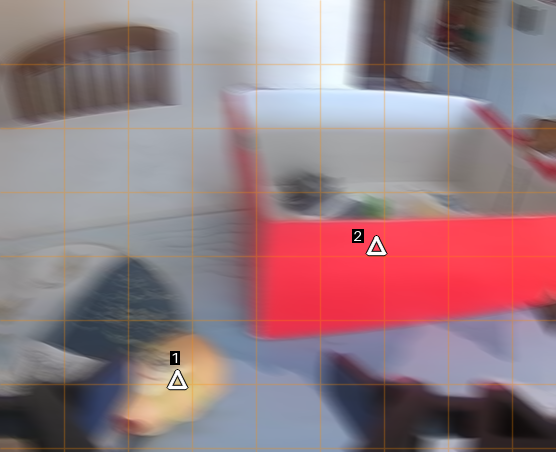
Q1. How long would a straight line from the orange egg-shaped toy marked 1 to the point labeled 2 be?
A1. Close to 13.8 cm.

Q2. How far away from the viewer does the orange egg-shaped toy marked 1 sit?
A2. About 22.1 cm.

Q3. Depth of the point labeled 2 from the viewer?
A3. It's 25.0 cm away.

